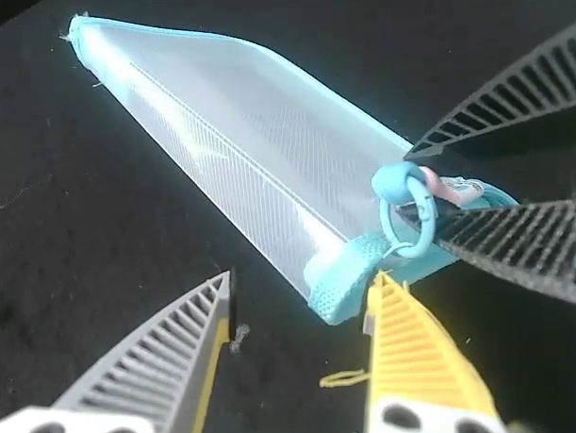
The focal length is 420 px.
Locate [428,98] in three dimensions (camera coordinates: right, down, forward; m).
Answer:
(0.102, -0.086, 0.312)

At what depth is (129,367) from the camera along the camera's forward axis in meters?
0.090

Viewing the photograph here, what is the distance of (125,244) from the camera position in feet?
1.154

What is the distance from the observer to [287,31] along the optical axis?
402 mm

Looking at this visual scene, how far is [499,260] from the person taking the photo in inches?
5.29

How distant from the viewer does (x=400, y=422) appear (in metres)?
0.078

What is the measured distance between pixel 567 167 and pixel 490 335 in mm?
111

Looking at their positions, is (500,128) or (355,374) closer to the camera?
(500,128)

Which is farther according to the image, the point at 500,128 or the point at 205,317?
the point at 500,128

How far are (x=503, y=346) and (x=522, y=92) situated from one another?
0.464 feet

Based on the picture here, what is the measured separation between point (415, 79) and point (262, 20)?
0.180 m

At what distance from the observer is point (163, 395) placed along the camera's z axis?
0.085m

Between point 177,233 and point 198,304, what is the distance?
22.9 centimetres

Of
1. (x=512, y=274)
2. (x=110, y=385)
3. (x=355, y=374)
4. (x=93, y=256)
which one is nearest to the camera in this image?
(x=110, y=385)

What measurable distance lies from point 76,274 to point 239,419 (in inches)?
7.42

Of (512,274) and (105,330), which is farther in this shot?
(105,330)

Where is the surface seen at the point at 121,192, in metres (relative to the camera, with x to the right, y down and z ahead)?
(-0.149, -0.021, 0.381)

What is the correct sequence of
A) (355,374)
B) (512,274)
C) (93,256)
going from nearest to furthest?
(512,274) < (355,374) < (93,256)

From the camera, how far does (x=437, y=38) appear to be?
332mm

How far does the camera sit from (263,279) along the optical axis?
29.8cm

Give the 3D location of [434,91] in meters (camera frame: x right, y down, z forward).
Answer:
(0.106, -0.091, 0.313)

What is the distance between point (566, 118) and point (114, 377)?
0.147m

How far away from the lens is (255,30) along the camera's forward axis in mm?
419
